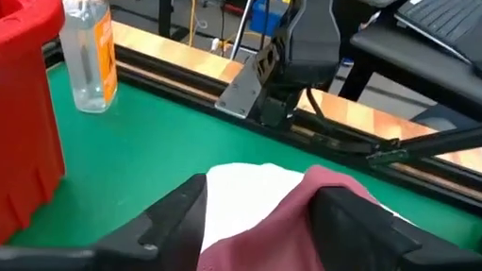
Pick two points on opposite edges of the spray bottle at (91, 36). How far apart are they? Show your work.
Real size: about 6.3 cm
Edge pixels: (60, 40), (112, 35)
Apparent size = sqrt((112 - 60)^2 + (40 - 35)^2) = 52 px
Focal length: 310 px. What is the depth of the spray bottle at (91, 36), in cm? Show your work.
Depth = focal length * real size / apparent size = 310 * 6.3 / 52 = 37.6 cm
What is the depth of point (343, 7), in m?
0.589
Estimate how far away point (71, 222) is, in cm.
30.7
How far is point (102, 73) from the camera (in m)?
0.390
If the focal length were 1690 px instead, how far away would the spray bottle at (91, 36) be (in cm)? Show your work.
Depth = focal length * real size / apparent size = 1690 * 6.3 / 52 = 204.8 cm
